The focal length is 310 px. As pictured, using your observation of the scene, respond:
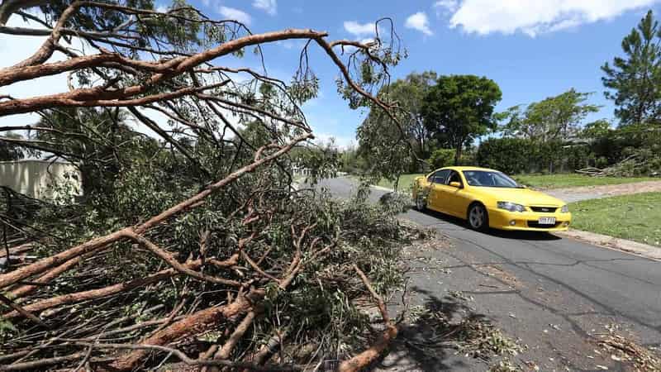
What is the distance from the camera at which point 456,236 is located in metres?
6.03

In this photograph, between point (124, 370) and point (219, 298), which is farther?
point (219, 298)

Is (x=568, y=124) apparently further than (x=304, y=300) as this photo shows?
Yes

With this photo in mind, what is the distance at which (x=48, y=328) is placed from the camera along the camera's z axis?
7.32 ft

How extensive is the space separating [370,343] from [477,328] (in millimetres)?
991

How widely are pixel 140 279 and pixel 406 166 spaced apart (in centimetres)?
338

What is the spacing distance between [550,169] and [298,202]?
883 inches

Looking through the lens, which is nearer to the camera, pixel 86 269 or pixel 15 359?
pixel 15 359

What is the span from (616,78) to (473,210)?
106 ft

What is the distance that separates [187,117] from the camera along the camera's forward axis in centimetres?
462

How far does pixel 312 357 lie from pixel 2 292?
2027 mm

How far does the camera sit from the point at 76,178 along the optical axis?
4.27 metres

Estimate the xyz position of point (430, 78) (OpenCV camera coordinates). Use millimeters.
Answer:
(12044, -12944, 37219)

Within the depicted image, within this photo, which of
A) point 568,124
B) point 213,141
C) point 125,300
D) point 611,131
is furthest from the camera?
point 568,124

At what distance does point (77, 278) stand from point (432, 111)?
34.2 m

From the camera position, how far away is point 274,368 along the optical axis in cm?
196

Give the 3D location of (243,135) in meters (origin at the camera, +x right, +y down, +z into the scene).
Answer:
(-1.28, -0.75, 4.53)

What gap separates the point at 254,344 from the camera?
2.39 metres

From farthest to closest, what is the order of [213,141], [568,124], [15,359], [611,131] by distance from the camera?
[568,124]
[611,131]
[213,141]
[15,359]

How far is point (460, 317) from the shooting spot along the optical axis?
2.93m

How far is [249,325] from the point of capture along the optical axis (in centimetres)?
245

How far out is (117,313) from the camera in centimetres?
254

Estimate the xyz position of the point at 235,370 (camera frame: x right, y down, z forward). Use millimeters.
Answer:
(-629, 1217, 2027)
